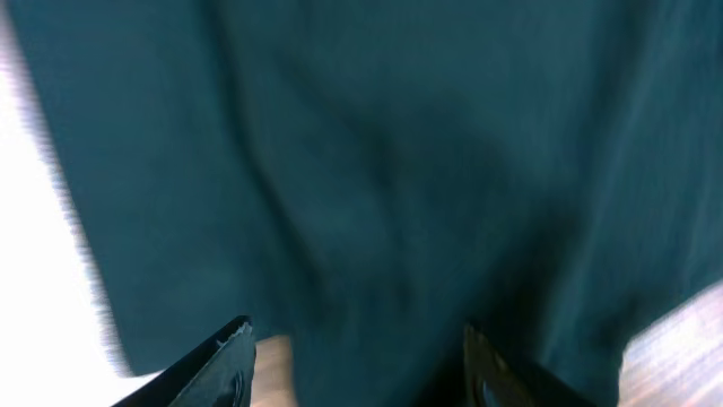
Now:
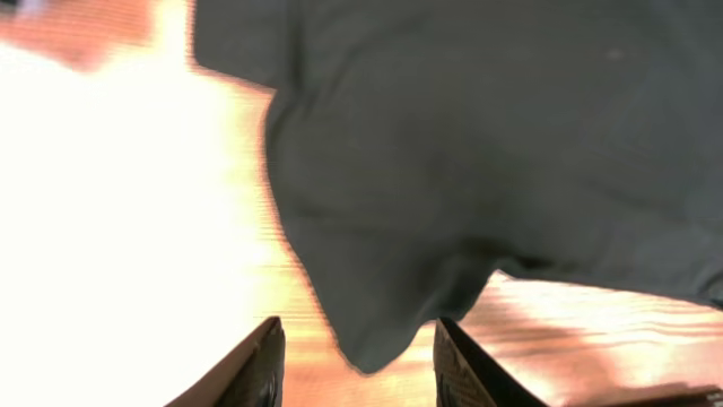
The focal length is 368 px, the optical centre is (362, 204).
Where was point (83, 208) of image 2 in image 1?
out of view
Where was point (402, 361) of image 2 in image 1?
out of view
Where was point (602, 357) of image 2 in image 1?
out of view
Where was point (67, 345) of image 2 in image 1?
out of view
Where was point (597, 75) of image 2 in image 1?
[526, 76]
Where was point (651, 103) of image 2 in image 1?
[615, 88]
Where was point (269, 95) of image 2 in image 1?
out of view
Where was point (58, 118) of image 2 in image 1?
out of view
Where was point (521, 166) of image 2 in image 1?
[466, 260]
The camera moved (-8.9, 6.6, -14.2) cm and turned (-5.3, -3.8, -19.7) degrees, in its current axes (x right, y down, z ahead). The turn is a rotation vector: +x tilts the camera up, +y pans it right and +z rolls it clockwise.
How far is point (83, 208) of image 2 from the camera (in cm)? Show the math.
Match in image 1: out of view, so can't triangulate
Depth ~ 25.9 cm
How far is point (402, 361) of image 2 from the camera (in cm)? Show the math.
Match in image 1: out of view, so can't triangulate
Depth ~ 35.5 cm
